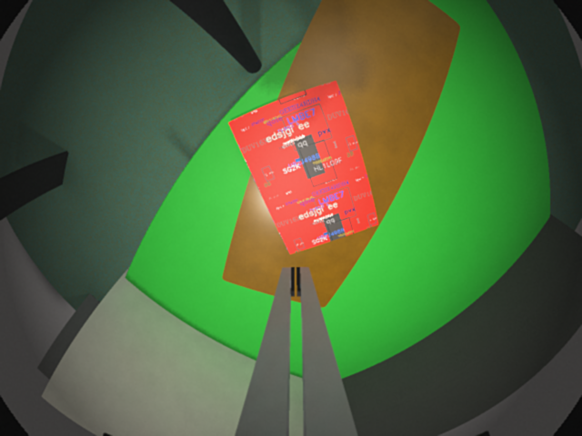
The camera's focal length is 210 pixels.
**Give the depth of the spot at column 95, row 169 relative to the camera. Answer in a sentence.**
Seen from the camera, the spot at column 95, row 169 lies at a depth of 44.0 inches.

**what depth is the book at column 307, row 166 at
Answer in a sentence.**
The camera is separated from the book at column 307, row 166 by 12.1 inches.

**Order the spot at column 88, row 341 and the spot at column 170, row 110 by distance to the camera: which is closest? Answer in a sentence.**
The spot at column 88, row 341 and the spot at column 170, row 110 differ in depth, and the closer of them is the spot at column 88, row 341.

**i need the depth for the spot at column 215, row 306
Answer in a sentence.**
Measured from the camera, the spot at column 215, row 306 is 18.4 inches away.

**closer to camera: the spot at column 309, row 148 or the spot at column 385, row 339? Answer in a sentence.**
Of the spot at column 309, row 148 and the spot at column 385, row 339, the lower depth value goes to the spot at column 309, row 148.

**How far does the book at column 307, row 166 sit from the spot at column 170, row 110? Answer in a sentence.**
The real-world distance between the spot at column 170, row 110 and the book at column 307, row 166 is approximately 44.8 inches.

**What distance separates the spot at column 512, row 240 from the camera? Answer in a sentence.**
The camera's distance to the spot at column 512, row 240 comes out to 15.1 inches.

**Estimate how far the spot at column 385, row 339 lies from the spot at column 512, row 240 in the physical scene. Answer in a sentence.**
Measured in 3D, the distance from the spot at column 512, row 240 to the spot at column 385, row 339 is 20.0 inches.

